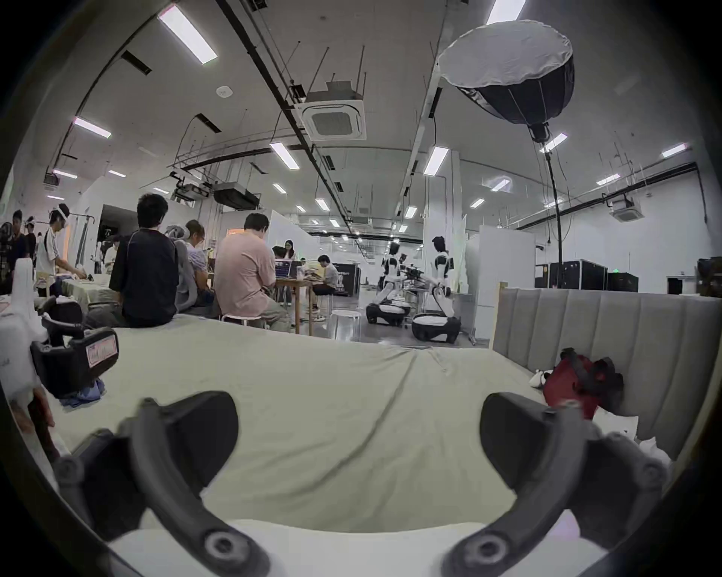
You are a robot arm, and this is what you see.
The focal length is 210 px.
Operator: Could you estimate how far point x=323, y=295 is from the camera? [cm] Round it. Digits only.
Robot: 434
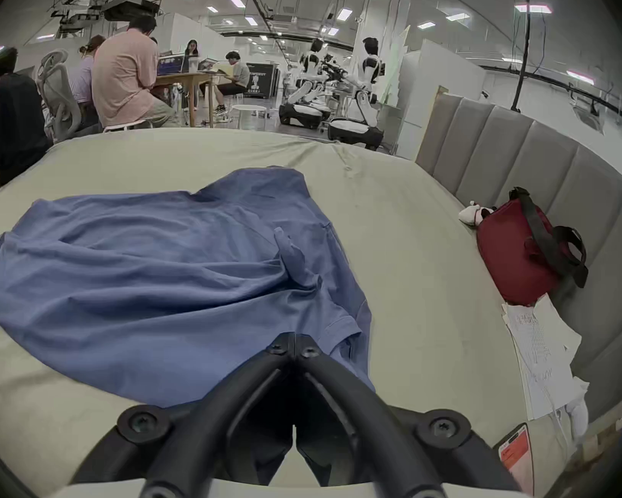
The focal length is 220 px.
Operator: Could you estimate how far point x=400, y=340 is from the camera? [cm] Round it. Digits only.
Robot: 21
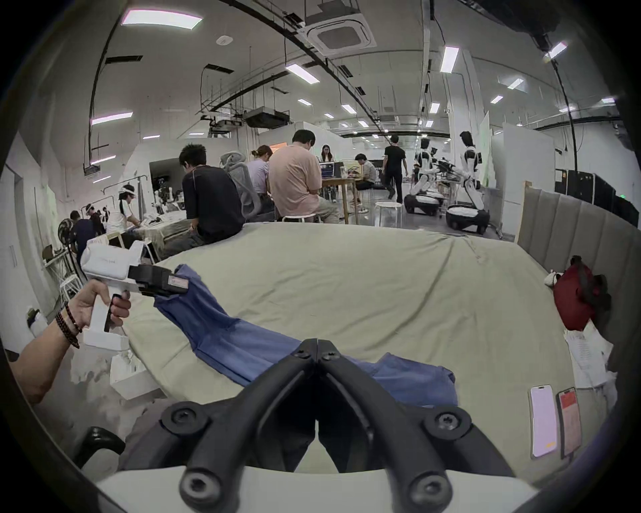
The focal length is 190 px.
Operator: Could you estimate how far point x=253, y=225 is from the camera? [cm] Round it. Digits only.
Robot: 139
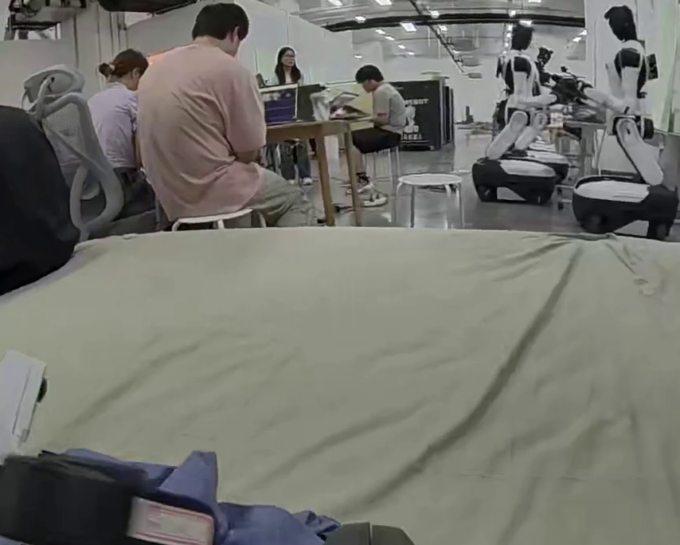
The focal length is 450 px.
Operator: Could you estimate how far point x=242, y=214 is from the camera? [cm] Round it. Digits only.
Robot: 166
